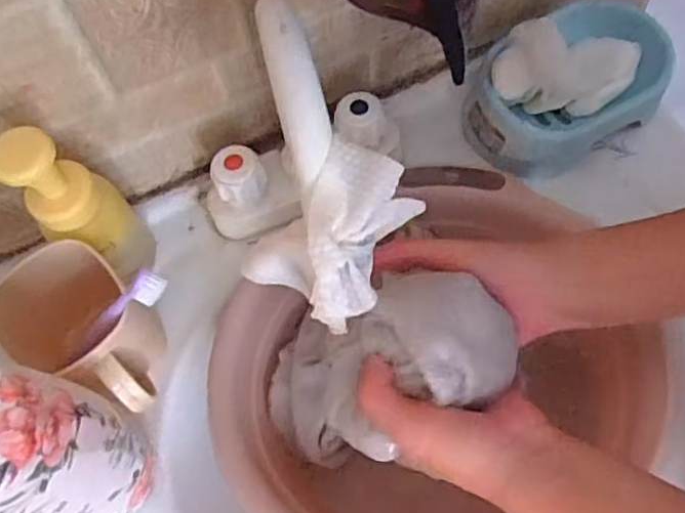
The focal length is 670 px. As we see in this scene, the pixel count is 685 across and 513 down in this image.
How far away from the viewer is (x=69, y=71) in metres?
0.42

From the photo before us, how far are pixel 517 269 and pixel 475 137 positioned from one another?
7.07 inches

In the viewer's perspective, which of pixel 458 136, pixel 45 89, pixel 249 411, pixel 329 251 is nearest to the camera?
pixel 329 251

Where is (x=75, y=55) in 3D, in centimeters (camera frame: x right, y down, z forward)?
(-16.7, -12.6, 41.7)

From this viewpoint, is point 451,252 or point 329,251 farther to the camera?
point 451,252

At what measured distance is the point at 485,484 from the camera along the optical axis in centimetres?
35.5

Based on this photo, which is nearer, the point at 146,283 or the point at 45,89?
the point at 146,283

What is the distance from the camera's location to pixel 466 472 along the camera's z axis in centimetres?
35.7

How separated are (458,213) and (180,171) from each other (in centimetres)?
23.3

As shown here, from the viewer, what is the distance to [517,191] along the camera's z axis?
0.53 meters

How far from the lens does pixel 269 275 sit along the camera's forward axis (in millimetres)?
321

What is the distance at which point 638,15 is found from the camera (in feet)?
1.82

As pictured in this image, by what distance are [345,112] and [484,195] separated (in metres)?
0.13

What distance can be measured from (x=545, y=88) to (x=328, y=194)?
0.32m

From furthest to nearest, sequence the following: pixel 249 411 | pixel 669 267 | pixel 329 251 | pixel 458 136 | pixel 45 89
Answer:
pixel 458 136 > pixel 249 411 > pixel 45 89 > pixel 669 267 > pixel 329 251

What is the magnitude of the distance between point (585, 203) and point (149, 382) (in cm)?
36.6

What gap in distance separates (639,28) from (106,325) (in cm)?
48.0

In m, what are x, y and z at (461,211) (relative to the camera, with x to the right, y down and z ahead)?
(0.097, -0.037, 0.544)

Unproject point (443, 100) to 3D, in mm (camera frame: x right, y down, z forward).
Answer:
(89, -137, 589)

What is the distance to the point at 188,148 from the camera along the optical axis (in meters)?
0.54

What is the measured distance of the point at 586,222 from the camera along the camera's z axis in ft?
1.72

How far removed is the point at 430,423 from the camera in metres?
0.37

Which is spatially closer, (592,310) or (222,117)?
(592,310)
